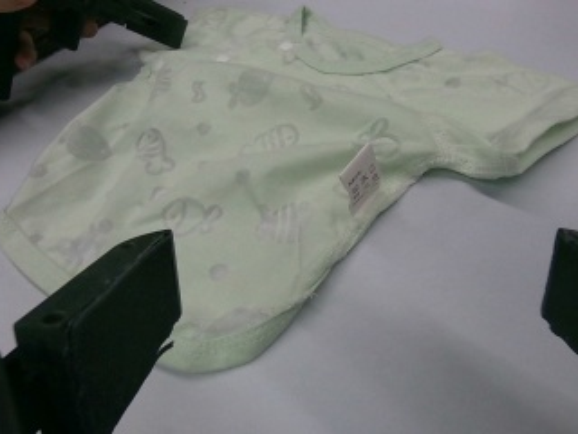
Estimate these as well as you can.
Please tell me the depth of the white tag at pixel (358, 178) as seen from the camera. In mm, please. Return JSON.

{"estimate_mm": 155}

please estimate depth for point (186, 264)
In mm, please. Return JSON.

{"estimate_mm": 176}

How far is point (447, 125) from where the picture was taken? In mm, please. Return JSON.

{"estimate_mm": 175}

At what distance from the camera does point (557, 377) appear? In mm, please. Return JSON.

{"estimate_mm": 113}

